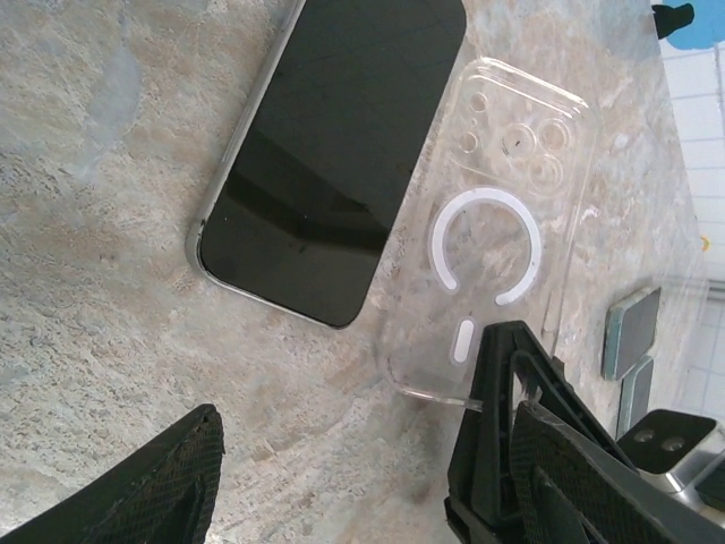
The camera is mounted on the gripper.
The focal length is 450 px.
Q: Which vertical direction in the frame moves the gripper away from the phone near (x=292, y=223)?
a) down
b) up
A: a
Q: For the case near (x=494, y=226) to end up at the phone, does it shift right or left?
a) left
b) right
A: a
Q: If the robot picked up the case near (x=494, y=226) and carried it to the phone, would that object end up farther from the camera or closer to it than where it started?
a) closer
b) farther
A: a
